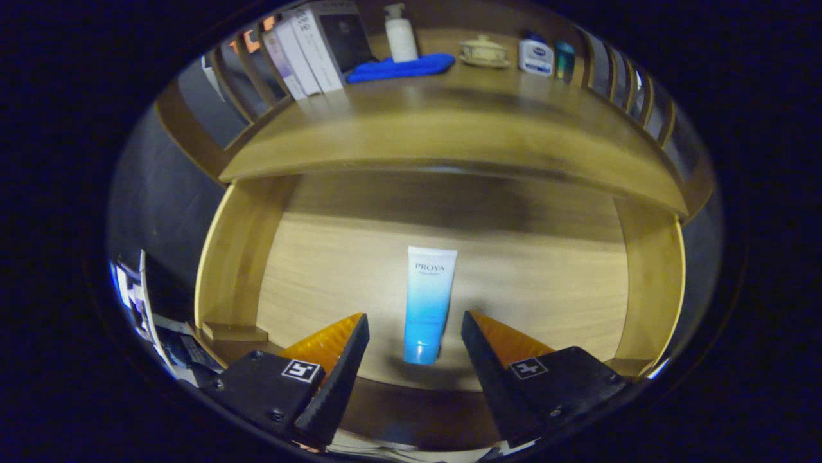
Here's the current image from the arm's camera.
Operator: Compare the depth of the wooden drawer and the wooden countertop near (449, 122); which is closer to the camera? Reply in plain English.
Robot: I'd say the wooden countertop.
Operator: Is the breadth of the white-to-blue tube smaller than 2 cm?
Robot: Nope.
